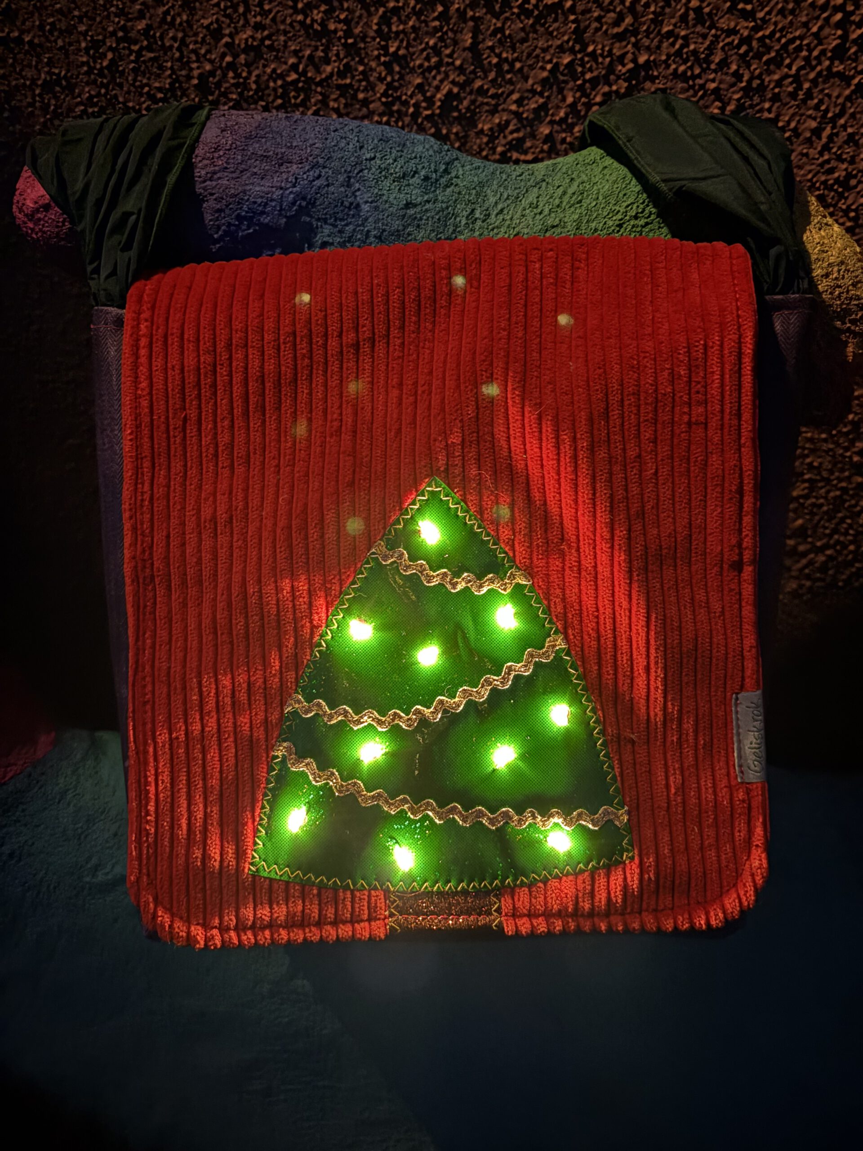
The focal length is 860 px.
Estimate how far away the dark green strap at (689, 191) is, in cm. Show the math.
Opposite edges: (584, 125), (811, 275)
Actual size ~ 14.2 cm
Size in pixels = sqrt((811 - 584)**2 + (275 - 125)**2) = 272 px
Distance from the camera = focal length * actual size / size in pixels = 860 * 14.2 / 272 = 44.9 cm
